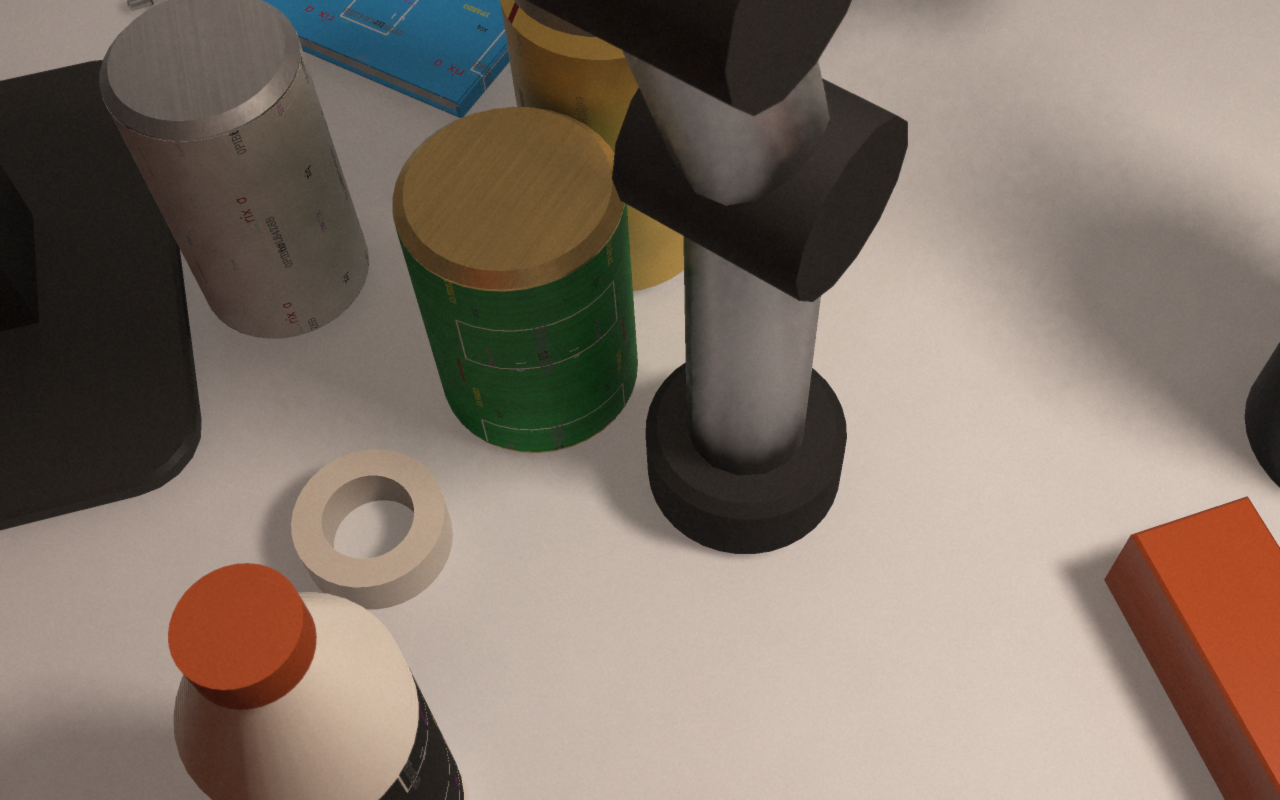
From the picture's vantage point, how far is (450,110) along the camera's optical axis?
0.609 meters

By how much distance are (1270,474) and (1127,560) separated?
0.081 metres

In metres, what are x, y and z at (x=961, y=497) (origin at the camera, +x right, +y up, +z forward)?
(0.115, -0.035, 0.506)

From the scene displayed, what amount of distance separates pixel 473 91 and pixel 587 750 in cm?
29.0

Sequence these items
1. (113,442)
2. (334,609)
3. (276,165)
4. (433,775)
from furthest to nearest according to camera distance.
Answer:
(113,442), (276,165), (433,775), (334,609)

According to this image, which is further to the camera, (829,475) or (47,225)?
(47,225)

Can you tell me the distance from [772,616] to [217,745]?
21.0 cm

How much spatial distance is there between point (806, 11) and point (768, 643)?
264 millimetres

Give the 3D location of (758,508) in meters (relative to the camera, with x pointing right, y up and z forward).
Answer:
(0.039, -0.036, 0.469)

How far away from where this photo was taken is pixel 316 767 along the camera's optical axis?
1.103ft

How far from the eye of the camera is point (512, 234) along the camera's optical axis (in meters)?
0.436

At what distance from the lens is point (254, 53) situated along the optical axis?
463mm

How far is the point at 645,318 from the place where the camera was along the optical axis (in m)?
0.551

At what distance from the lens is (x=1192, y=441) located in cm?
51.4

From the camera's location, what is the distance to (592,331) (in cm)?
46.6

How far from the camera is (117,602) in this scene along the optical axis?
0.497 m

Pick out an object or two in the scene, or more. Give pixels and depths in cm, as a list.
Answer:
- can [522,275]: 42.9 cm

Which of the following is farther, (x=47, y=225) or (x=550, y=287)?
(x=47, y=225)
